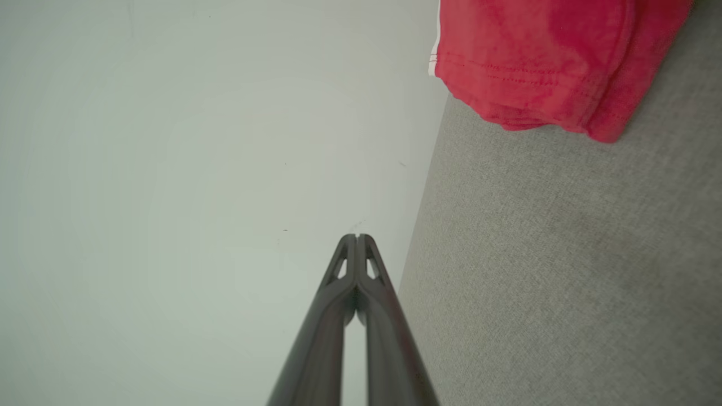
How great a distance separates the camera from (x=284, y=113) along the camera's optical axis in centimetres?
41.6

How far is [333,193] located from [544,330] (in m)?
0.35

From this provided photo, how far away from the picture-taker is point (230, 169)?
1.417ft

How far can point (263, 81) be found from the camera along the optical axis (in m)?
0.40

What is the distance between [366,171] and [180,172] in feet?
0.95

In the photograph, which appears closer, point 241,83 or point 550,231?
point 550,231

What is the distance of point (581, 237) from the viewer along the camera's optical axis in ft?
0.49

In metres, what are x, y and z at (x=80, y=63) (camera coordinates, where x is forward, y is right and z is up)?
(0.363, -0.386, 0.194)

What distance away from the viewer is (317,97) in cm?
41.7

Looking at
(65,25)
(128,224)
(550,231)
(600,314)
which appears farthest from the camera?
(128,224)

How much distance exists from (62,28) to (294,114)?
1.109 feet

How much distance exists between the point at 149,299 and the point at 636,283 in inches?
26.00

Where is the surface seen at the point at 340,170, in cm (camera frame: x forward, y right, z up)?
(45.8, -3.1, 5.3)

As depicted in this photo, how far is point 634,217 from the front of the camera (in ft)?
0.40

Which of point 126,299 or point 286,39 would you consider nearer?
point 286,39

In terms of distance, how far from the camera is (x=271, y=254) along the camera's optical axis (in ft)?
1.63

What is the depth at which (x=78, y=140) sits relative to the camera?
41.0 cm
